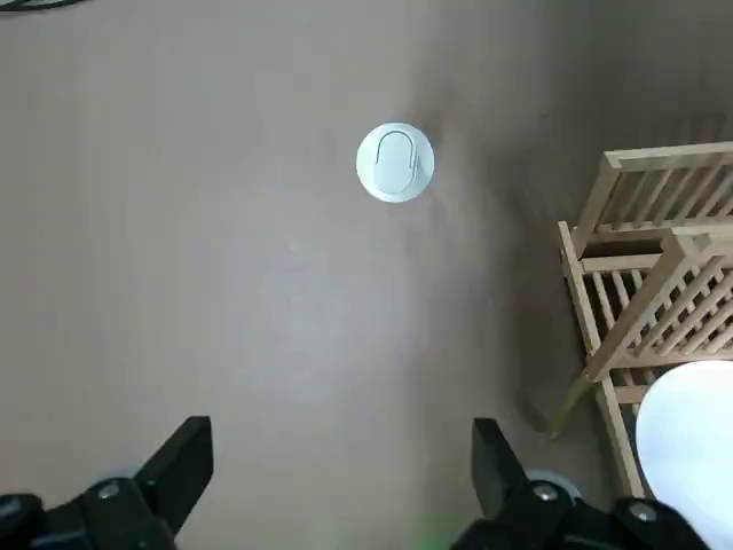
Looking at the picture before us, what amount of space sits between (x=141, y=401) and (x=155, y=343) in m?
0.099

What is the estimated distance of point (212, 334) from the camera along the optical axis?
62.8 cm

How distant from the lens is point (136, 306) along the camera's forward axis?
2.058 ft

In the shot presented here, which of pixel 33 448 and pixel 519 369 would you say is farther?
pixel 33 448

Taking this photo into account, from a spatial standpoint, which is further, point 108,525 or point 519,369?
point 519,369

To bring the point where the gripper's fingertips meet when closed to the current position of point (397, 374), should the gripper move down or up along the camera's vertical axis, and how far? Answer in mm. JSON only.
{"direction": "down", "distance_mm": 79}

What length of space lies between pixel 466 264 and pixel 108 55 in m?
0.528

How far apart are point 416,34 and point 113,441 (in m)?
0.718

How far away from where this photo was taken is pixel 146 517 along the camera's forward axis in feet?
0.275

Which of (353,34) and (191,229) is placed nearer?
(353,34)

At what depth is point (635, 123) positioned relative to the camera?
1.736 feet

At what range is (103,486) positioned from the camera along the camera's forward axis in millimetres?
97

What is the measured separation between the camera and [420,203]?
568 mm

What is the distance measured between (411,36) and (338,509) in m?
0.663

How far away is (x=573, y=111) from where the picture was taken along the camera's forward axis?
1.745 ft

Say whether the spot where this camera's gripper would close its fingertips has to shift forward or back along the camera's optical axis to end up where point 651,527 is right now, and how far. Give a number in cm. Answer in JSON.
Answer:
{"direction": "back", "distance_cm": 7.1}

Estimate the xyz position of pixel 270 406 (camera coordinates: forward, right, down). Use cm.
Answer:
(64.5, -14.2, 18.2)

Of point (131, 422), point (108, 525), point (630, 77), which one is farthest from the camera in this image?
point (131, 422)

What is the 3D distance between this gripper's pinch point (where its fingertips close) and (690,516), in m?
0.413

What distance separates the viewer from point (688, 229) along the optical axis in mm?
298

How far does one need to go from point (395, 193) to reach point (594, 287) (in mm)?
335

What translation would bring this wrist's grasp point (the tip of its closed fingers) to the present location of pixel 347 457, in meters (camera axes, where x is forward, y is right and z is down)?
(0.497, -0.022, 0.209)

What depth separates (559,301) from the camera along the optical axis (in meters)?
0.581

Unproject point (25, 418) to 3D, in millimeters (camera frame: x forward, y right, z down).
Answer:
(679, -528, 212)

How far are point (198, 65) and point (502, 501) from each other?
1.973 feet

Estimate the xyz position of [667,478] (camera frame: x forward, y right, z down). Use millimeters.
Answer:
(408, 277, 183)

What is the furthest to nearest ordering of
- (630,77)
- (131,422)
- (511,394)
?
(131,422), (511,394), (630,77)
